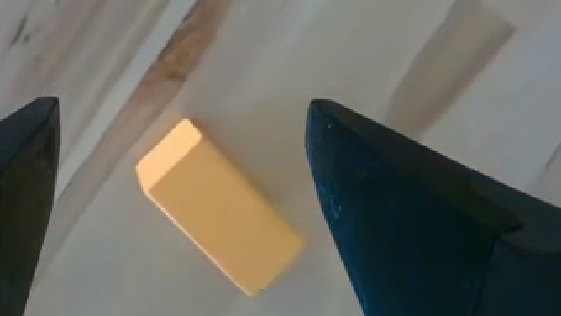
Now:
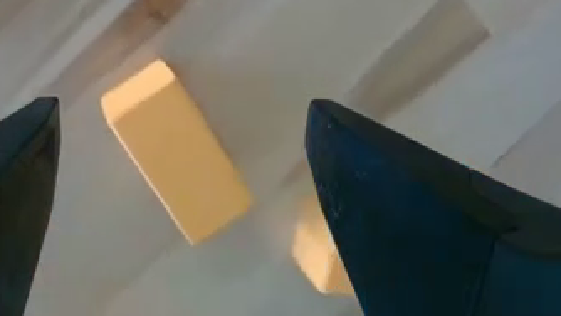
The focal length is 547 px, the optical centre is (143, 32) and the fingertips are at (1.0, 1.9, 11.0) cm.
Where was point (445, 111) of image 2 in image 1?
[480, 119]
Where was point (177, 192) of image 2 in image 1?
[224, 250]
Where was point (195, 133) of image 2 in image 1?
[231, 188]
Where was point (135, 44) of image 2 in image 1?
[158, 108]
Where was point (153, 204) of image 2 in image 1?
[203, 262]
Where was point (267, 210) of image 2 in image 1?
[320, 251]
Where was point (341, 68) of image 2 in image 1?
[368, 89]
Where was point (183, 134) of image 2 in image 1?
[221, 190]
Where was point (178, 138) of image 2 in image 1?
[217, 195]
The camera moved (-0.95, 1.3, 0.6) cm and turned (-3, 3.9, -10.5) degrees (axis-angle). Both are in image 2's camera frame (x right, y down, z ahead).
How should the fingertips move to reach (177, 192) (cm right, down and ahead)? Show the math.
In image 1: (224, 250)
Lens distortion: small
With the camera's turn undone = (224, 250) rotated by (3, -3.9, 10.5) degrees = (148, 224)
Disparity in y = 224 − 192 = 32 px
Pixels from centre = 224 − 32 = 192 px
Depth = (focal length × move down − pixels from centre × move ahead) / disparity = (547 × 1.3 − 192 × 0.6) / 32 = (711.1 − 115.2) / 32 = 595.9 / 32 = 18.6 cm
Right of the camera = (x − centre x) × depth / focal length = (177 − 143) × 18.6 / 547 = 1.2 cm
Down from the camera = (y − centre y) × depth / focal length = (192 − 32) × 18.6 / 547 = 5.4 cm
Offset = (right, down, depth) − fingertips = (1.2, 5.4, 18.6) − (1.0, 1.9, 11.0) = (0.2, 3.5, 7.6) cm
Is that point where the fingertips would close? no
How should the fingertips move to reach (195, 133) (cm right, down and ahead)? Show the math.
In image 1: (231, 188)
Lens distortion: small
With the camera's turn undone = (231, 188) rotated by (3, -3.9, 10.5) degrees = (166, 166)
Disparity in y = 166 − 133 = 33 px
Pixels from centre = 166 − 32 = 134 px
Depth = (focal length × move down − pixels from centre × move ahead) / disparity = (547 × 1.3 − 134 × 0.6) / 33 = (711.1 − 80.4) / 33 = 630.7 / 33 = 19.1 cm
Right of the camera = (x − centre x) × depth / focal length = (195 − 143) × 19.1 / 547 = 1.8 cm
Down from the camera = (y − centre y) × depth / focal length = (133 − 32) × 19.1 / 547 = 3.5 cm
Offset = (right, down, depth) − fingertips = (1.8, 3.5, 19.1) − (1.0, 1.9, 11.0) = (0.8, 1.6, 8.1) cm
Is that point where the fingertips would close? no
